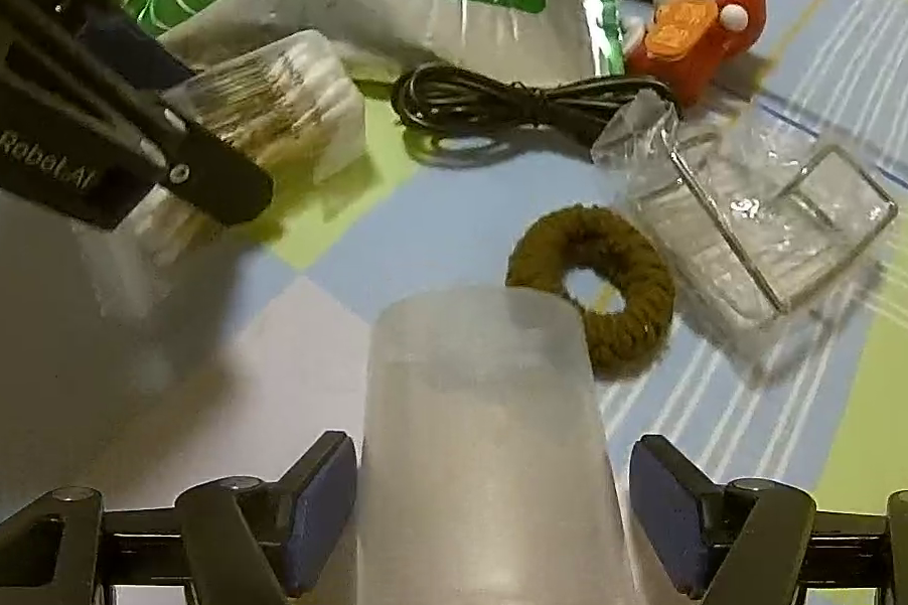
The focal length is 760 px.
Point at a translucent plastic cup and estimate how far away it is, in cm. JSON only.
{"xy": [491, 524], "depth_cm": 11.7}
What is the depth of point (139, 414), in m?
0.171
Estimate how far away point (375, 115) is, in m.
0.251
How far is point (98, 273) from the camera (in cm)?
19.6
